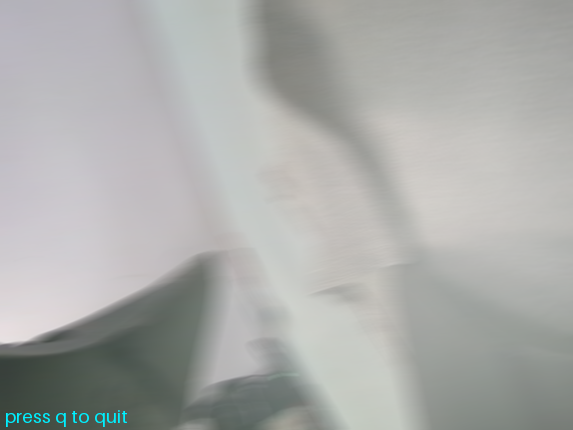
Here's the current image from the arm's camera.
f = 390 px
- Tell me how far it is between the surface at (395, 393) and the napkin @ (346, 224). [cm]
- 12.3 centimetres.
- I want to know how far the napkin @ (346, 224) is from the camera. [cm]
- 15.6 centimetres.
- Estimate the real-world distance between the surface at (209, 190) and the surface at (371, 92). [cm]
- 71.8 centimetres.
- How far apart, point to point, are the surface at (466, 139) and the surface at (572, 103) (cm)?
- 2.8 centimetres.
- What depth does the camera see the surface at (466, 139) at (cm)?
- 9.3 centimetres.
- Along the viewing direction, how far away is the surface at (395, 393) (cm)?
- 21.7 centimetres.
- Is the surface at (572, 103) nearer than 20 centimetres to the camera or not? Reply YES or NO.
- YES.
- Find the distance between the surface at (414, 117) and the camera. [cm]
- 10.8 centimetres.
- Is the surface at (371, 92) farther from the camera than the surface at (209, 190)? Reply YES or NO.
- NO.
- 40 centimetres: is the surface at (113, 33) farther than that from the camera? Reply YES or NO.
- YES.
